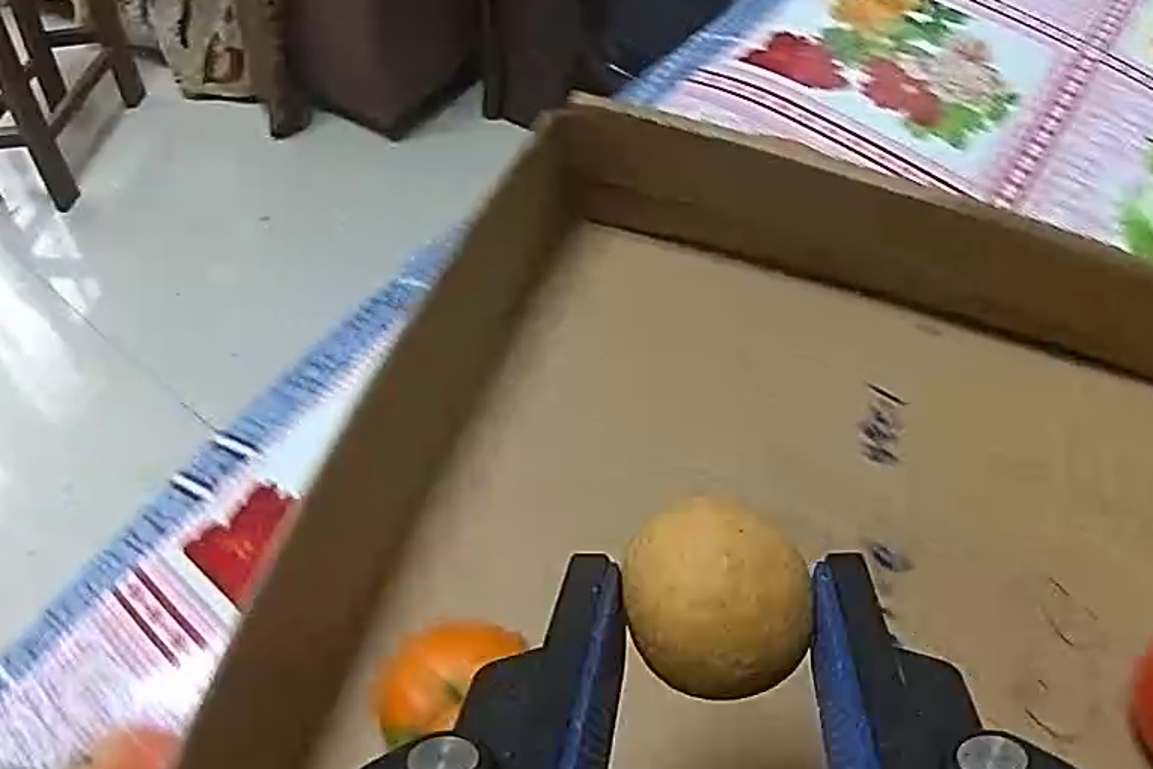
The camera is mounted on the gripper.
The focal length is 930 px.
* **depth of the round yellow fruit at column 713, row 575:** 4.4 inches
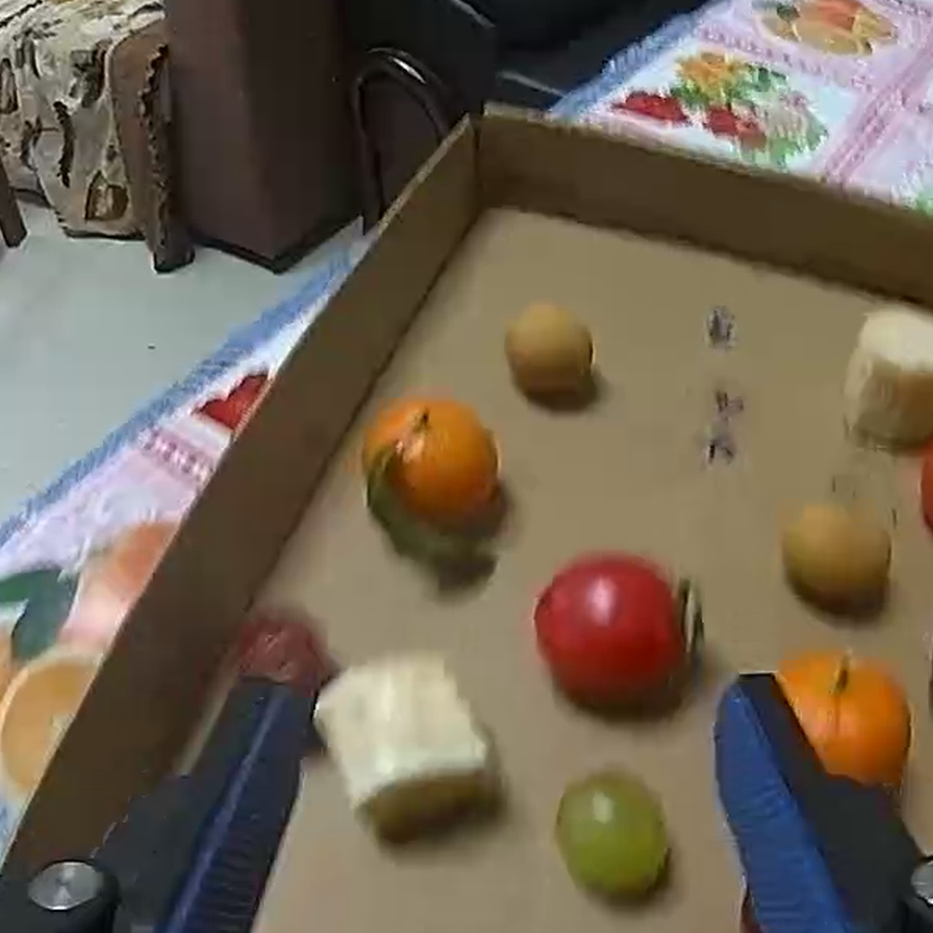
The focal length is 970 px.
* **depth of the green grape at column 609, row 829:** 7.1 inches
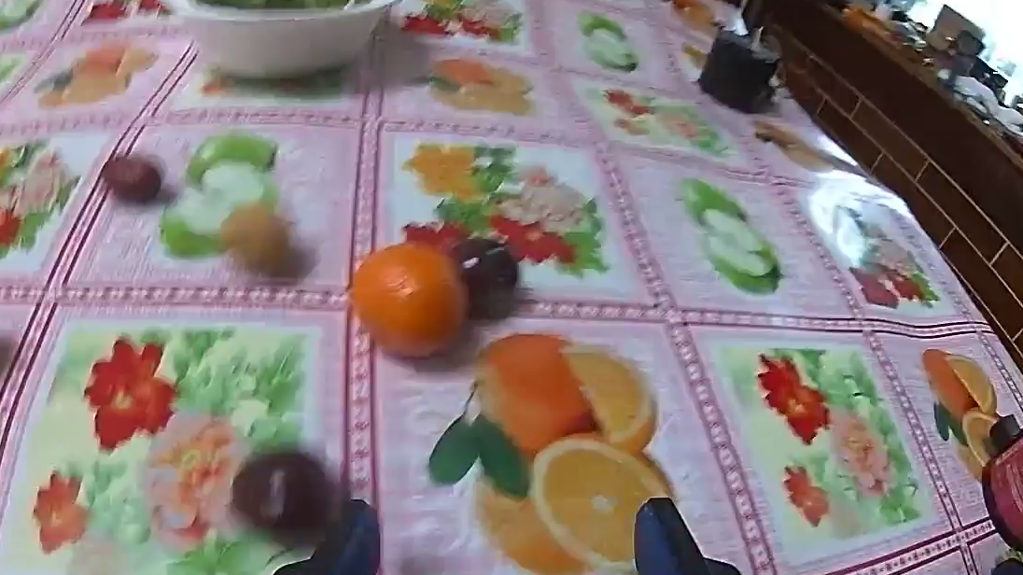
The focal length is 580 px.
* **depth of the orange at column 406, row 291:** 6.7 inches
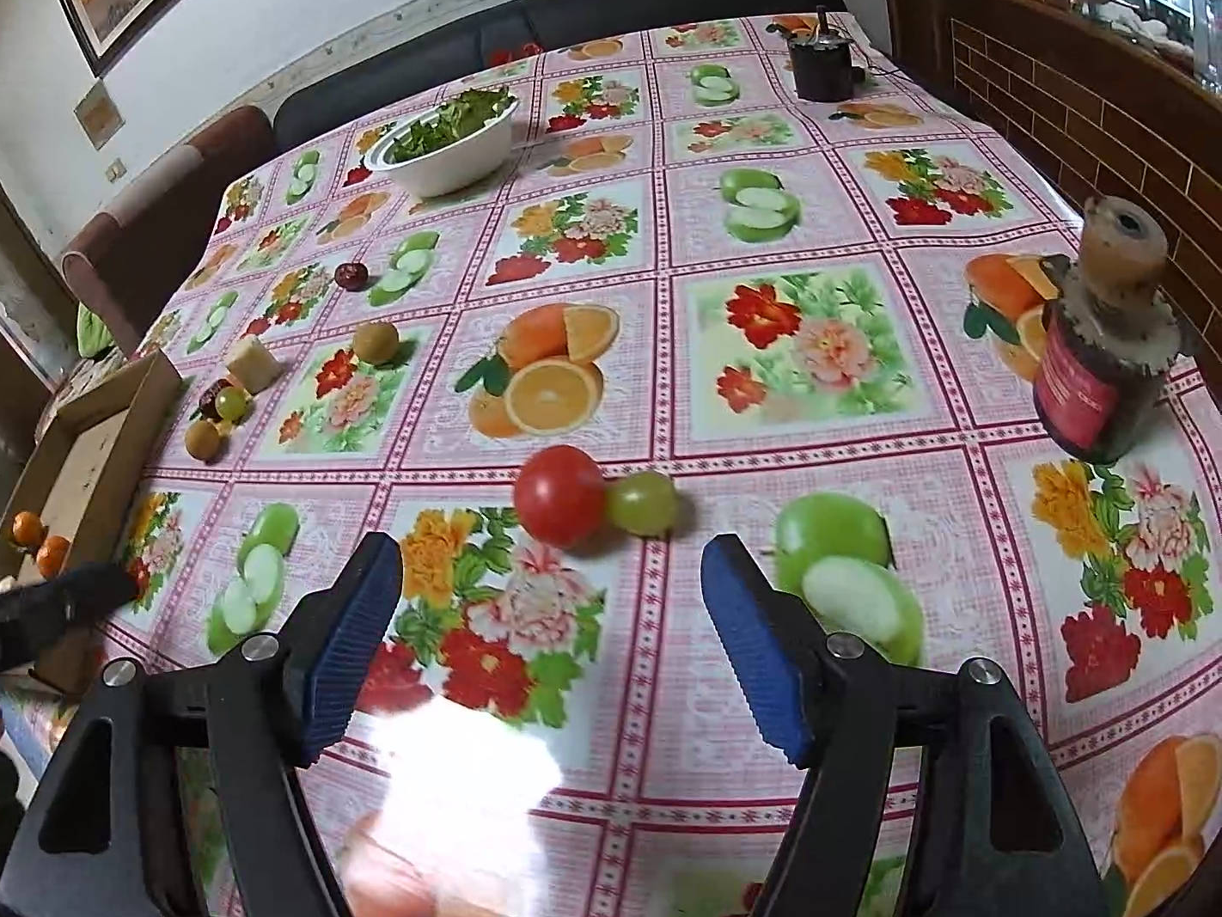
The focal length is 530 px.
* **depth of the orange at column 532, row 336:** 10.7 inches
